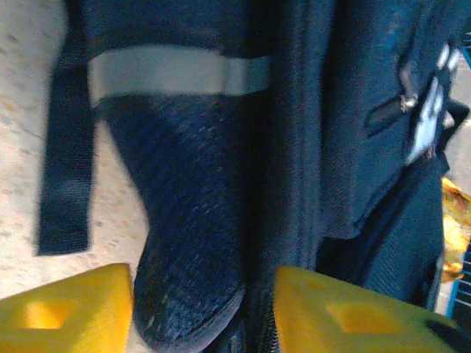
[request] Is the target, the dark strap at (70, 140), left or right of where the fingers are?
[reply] left
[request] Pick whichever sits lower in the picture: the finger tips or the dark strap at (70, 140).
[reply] the finger tips
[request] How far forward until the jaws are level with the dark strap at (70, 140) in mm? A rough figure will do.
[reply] 78
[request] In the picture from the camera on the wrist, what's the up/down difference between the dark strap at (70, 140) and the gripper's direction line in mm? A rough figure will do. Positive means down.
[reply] -8
